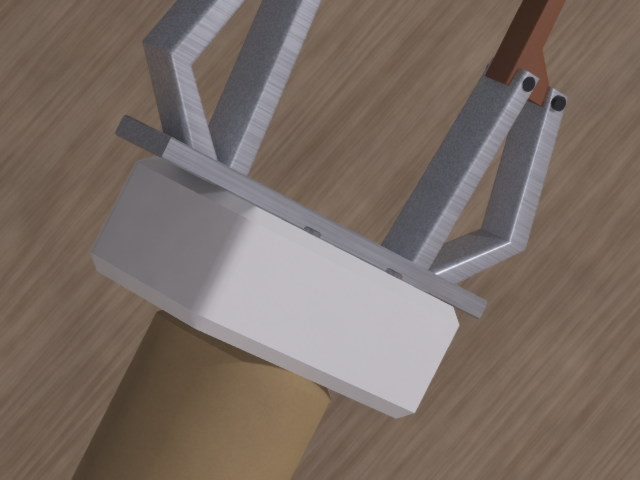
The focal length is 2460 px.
Find the depth of the spot at (111, 381). In centimeters, please. Round it. Just the number.
159

Find the depth of the spot at (287, 381). In centimeters, please. Round it. Just the number.
65

Find the depth of the spot at (121, 154). In centimeters, please. Round it. Just the number.
160

Find the depth of the spot at (153, 369). In centimeters, please. Round it. Just the number.
65

Find the depth of the spot at (94, 83). In centimeters, please. Round it. Just the number.
161

